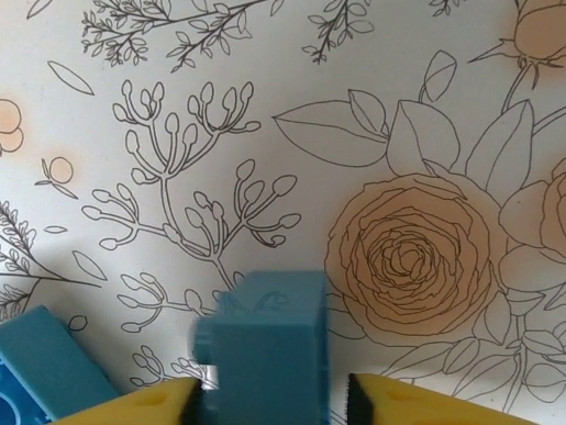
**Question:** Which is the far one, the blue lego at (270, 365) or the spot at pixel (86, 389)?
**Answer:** the spot at pixel (86, 389)

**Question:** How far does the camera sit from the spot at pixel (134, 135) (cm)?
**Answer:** 10.4 centimeters

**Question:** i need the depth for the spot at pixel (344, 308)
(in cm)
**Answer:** 10.2 centimeters

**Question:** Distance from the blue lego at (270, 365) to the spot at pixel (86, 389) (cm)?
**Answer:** 5.7 centimeters

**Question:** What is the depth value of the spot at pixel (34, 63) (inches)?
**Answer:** 4.2 inches

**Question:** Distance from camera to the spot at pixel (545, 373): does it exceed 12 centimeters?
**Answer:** no

